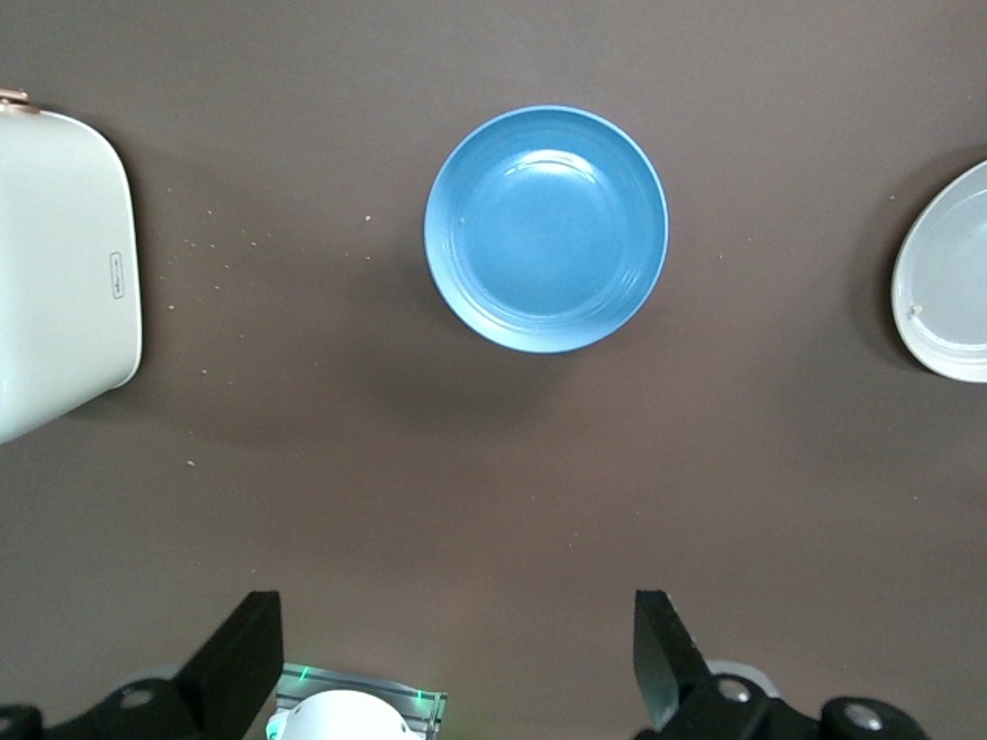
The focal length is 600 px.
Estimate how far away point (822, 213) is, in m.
0.503
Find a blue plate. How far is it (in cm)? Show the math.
Location: (546, 215)
Edge pixels: (545, 107), (545, 352)
Apparent size = 352 - 107 = 245 px
Actual size ≈ 19.7 cm
Distance from the camera = focal length · actual size / apparent size = 600 · 19.7 / 245 = 48.2 cm
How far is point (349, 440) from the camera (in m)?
0.580
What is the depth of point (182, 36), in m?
0.462
